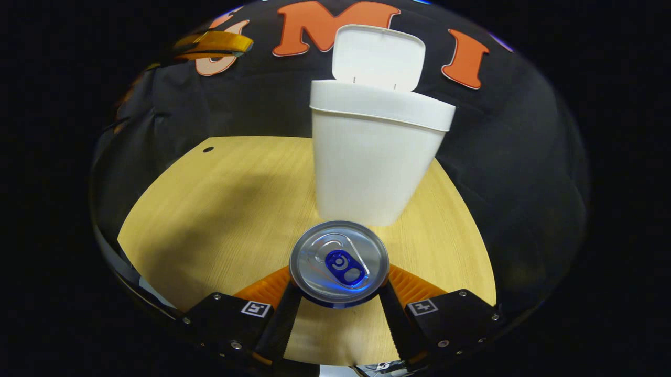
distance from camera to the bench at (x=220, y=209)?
Looks like 324 millimeters.
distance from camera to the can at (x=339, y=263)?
Looks like 101 millimeters.
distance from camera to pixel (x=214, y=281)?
Looks like 197 millimeters.
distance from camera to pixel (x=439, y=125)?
Looks like 166 millimeters.
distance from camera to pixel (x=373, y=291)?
Looks like 92 millimeters.
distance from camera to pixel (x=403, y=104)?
Looks like 154 millimeters.
